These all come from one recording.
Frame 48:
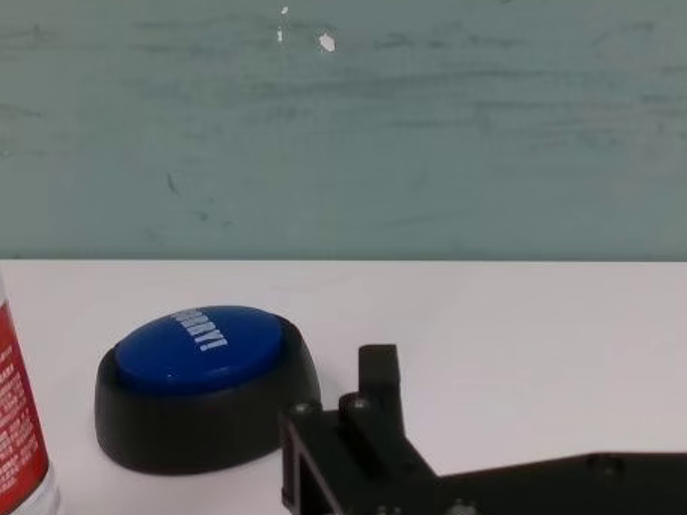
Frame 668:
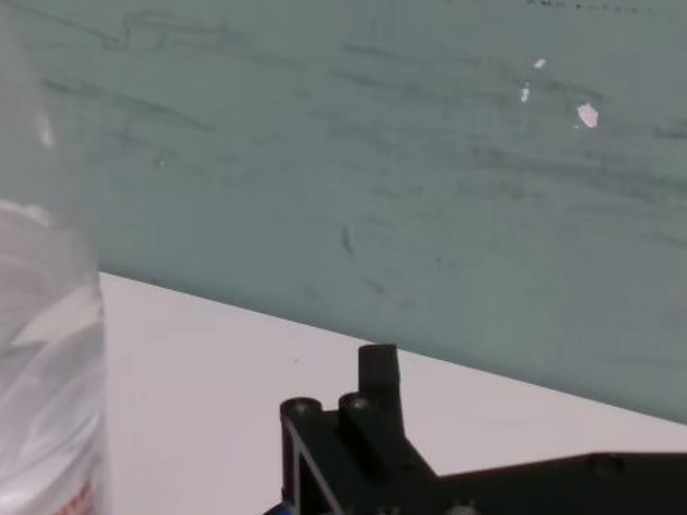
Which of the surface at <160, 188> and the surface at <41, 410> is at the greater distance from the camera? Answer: the surface at <160, 188>
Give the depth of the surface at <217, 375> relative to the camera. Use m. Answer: 0.408 m
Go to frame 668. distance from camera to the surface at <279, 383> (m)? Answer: 0.404 m
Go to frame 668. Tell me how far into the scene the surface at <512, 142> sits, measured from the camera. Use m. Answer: 0.381 m
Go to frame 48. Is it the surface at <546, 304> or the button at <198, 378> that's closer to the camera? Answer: the button at <198, 378>
